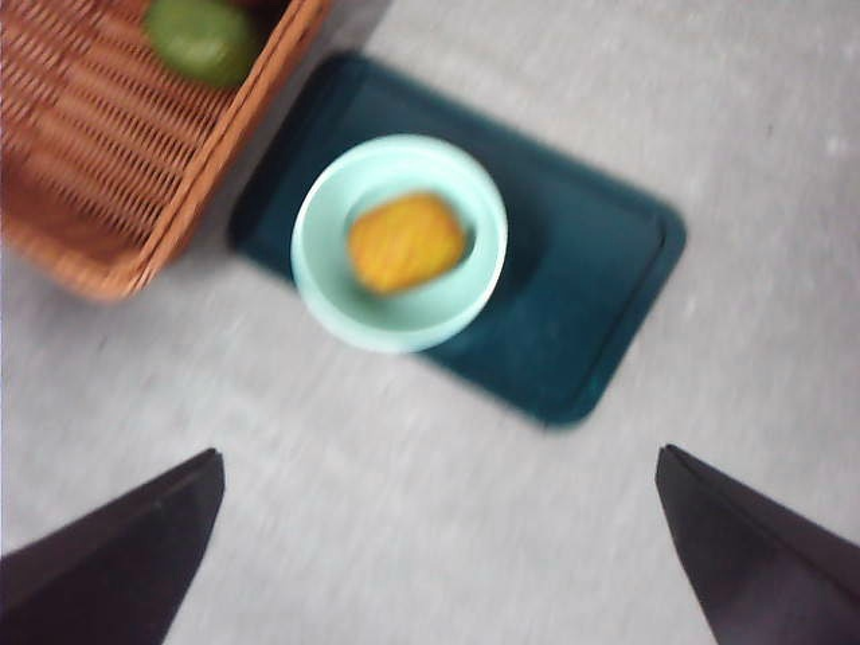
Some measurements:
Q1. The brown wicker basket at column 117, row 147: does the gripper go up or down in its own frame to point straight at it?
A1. up

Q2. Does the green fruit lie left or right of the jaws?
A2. left

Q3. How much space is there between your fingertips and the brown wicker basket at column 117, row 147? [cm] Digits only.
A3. 39.3

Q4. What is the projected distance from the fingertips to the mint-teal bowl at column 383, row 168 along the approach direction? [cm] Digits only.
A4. 26.2

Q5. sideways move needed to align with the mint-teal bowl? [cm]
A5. left: 3.4

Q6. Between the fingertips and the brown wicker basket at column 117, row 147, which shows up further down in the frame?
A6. the fingertips

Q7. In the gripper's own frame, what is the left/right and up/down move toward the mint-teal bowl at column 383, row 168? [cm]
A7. left: 3.4 and up: 2.6

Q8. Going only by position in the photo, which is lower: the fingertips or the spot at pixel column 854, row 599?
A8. the spot at pixel column 854, row 599

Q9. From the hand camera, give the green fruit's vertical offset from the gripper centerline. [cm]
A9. up: 9.7

